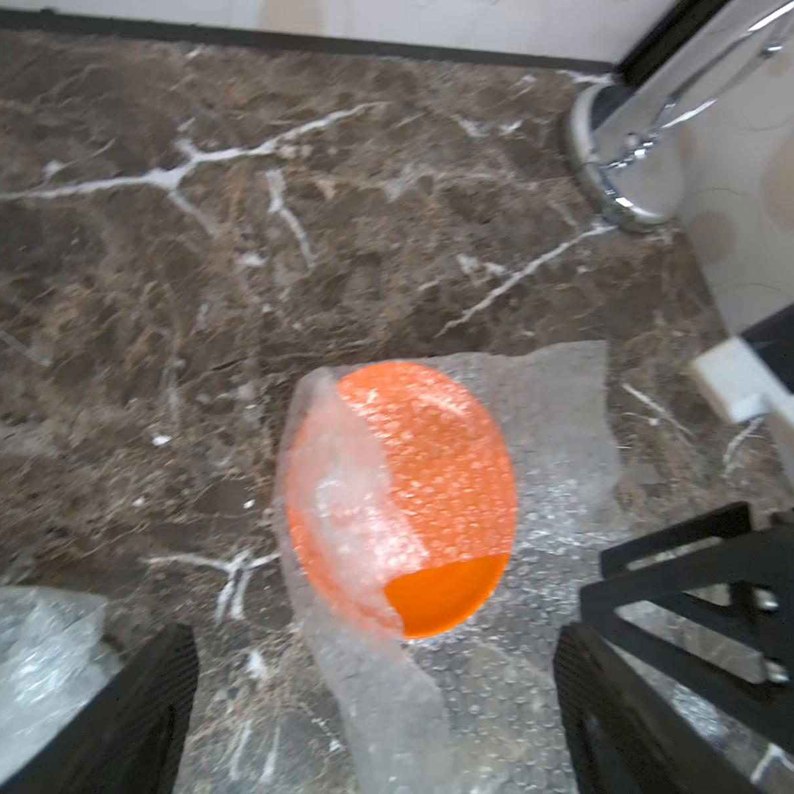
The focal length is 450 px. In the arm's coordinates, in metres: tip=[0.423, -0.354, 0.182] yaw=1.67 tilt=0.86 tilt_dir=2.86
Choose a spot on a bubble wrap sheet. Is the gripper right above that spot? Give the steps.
Bubble wrap sheet: pixel (446, 704)
Spot straight below the gripper: (252, 589)
Error right in the image ≈ 0.118 m
Error up in the image ≈ -0.063 m
Image right, in the arm's axes = (cos(yaw), sin(yaw)) = (cos(1.67), sin(1.67)) = (-0.099, 0.995)
Image up, in the arm's axes = (-sin(yaw), cos(yaw)) = (-0.995, -0.099)
Move = error right · image right + error up · image up = 0.118 · (-0.099, 0.995) + (-0.063) · (-0.995, -0.099) = (0.051, 0.124) m
New position = tip + move = (0.423, -0.354) + (0.051, 0.124) = (0.474, -0.230) m
Length of the move = √(0.051² + 0.124²) = 0.134 m
Lined up (within 0.02 m)? 0.134 ≥ 0.02, so no
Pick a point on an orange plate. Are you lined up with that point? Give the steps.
Orange plate: pixel (433, 425)
Spot straight below the gripper: (252, 589)
Error right in the image ≈ 0.105 m
Error up in the image ≈ 0.090 m
Image right, in the arm's axes = (cos(yaw), sin(yaw)) = (cos(1.67), sin(1.67)) = (-0.099, 0.995)
Image up, in the arm's axes = (-sin(yaw), cos(yaw)) = (-0.995, -0.099)
Move = error right · image right + error up · image up = 0.105 · (-0.099, 0.995) + 0.090 · (-0.995, -0.099) = (-0.100, 0.096) m
New position = tip + move = (0.423, -0.354) + (-0.100, 0.096) = (0.323, -0.258) m
Length of the move = √((-0.100)² + 0.096²) = 0.139 m
Lined up (within 0.02 m)? 0.139 ≥ 0.02, so no
